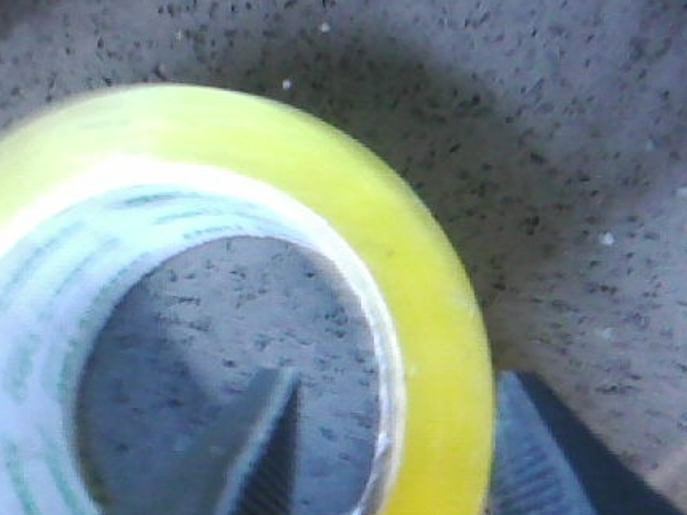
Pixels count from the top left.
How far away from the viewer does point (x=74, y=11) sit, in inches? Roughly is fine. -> 8
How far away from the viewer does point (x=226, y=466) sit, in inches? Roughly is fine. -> 3
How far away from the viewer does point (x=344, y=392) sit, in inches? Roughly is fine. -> 7
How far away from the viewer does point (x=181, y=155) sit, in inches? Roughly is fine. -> 5
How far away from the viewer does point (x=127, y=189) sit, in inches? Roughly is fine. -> 5
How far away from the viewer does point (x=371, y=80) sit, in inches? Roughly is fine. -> 7
